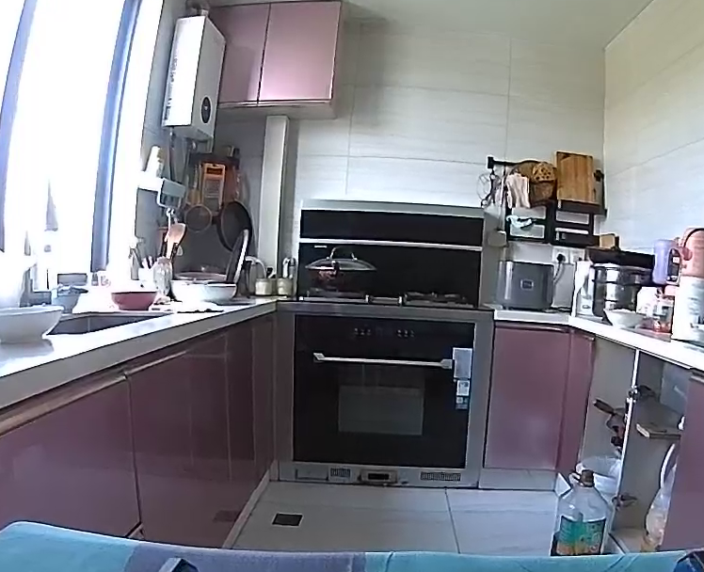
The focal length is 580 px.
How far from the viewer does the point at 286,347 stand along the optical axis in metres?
2.394

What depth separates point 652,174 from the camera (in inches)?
86.38

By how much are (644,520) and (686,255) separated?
0.887 m

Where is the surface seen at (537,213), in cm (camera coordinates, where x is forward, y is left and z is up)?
(279.8, -91.5, 38.7)

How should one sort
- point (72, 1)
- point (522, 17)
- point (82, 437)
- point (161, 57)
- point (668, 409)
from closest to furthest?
point (82, 437) → point (668, 409) → point (72, 1) → point (161, 57) → point (522, 17)

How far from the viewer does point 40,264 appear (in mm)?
1443

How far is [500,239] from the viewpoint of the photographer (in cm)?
281.6

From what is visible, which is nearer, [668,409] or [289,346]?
[668,409]

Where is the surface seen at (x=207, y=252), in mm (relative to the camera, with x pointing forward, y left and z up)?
(2733, 693, 175)

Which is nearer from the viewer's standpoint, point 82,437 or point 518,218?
point 82,437

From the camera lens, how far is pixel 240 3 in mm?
2655

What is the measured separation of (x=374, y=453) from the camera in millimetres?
2386

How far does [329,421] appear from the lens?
94.31 inches

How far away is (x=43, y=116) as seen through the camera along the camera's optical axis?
1.743 metres

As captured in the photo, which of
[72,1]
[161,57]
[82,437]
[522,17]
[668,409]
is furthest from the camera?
[522,17]

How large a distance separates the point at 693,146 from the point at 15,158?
2301 millimetres

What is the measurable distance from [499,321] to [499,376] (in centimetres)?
23.2

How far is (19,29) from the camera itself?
4.812 feet

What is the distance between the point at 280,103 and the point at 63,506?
2265 mm

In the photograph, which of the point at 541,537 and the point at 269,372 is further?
the point at 269,372

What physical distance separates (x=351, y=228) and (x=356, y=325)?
2.000ft

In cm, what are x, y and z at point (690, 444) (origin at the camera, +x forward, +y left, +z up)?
(120.7, -82.8, -36.6)

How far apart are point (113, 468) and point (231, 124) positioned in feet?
7.494
